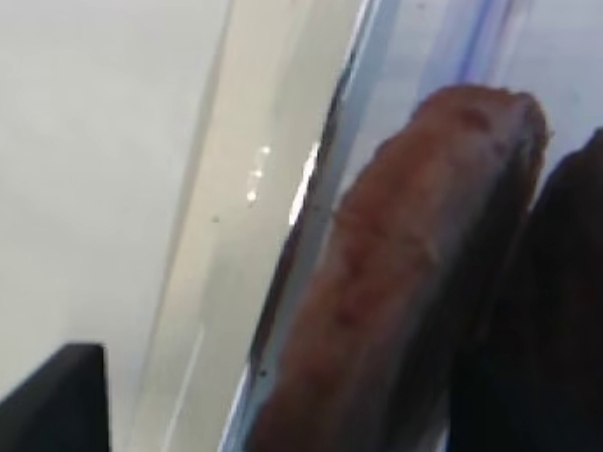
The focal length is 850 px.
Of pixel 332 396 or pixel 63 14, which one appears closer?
pixel 332 396

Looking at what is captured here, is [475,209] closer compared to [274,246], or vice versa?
[475,209]

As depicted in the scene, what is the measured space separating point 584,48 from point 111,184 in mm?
105

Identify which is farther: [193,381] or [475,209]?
[193,381]

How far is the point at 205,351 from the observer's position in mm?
190

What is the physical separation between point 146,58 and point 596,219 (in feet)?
0.316

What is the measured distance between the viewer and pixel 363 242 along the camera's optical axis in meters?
0.107

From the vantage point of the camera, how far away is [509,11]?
0.600 ft

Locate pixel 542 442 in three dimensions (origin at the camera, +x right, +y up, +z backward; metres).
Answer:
(0.025, -0.023, -0.090)

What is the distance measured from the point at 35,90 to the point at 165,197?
3.5 cm

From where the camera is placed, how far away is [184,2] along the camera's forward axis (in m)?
0.178

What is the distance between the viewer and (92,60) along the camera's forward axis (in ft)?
0.589

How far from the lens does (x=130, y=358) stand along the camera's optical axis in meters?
0.190

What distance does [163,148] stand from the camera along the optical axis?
18.3 centimetres

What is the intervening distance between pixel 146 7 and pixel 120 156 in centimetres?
3.2

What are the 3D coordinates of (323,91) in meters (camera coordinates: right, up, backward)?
(0.005, 0.029, -0.183)

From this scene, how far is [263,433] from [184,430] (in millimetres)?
89

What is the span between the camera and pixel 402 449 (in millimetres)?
130

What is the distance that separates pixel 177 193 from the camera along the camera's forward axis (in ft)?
0.605

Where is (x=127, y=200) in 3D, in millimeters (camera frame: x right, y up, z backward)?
(-38, 6, -184)

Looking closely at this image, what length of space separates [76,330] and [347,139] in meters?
0.073
